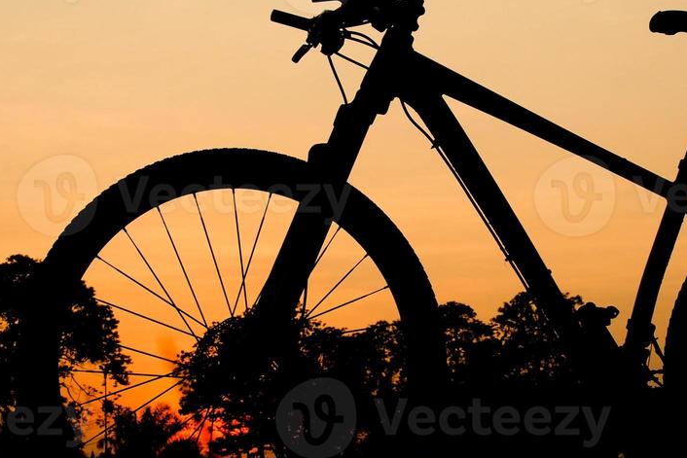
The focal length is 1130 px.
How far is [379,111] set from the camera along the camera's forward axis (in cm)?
427

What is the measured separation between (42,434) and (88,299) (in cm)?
74

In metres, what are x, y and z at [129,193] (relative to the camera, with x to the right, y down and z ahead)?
(-0.70, -0.12, 3.76)

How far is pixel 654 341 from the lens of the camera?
4.61m

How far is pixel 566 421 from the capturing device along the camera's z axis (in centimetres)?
446

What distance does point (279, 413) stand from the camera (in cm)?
396

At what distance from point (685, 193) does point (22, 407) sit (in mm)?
2763

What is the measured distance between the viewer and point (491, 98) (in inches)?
175

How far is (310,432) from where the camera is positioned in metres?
3.94

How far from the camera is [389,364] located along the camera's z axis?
5.17m

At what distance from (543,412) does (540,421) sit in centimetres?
4

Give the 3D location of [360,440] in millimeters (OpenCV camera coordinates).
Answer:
(66, 795, 4264)

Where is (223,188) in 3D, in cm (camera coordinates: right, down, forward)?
(-41, -14, 385)

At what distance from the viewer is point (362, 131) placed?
4.21 m

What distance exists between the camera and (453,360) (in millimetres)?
14571
